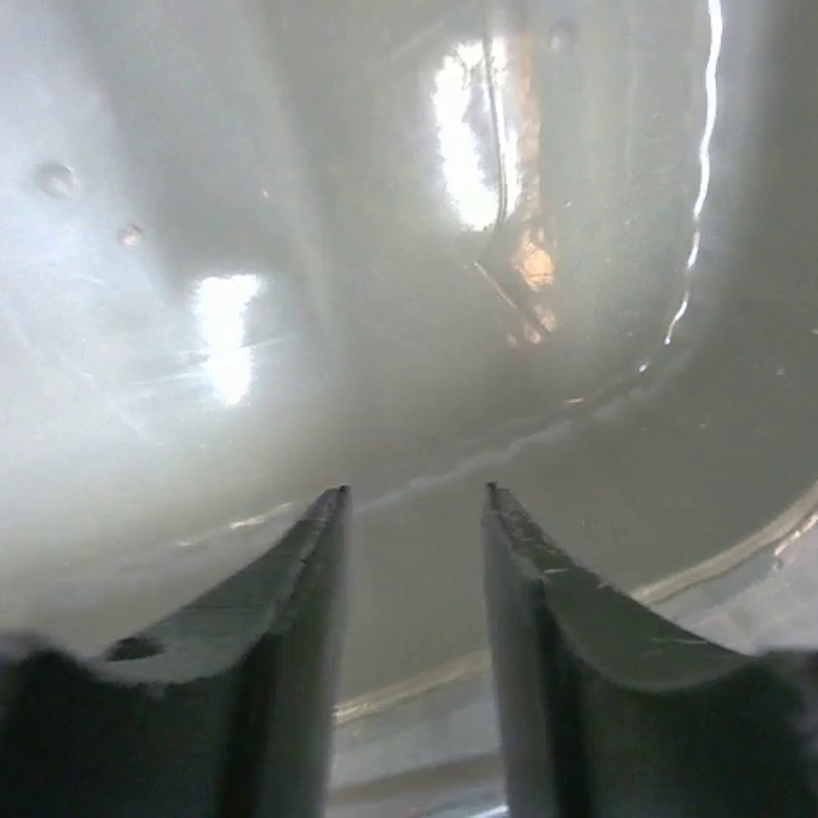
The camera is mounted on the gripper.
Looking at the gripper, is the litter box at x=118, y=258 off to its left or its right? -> Left
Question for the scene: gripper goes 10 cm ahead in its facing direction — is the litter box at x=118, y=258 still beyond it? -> Nope
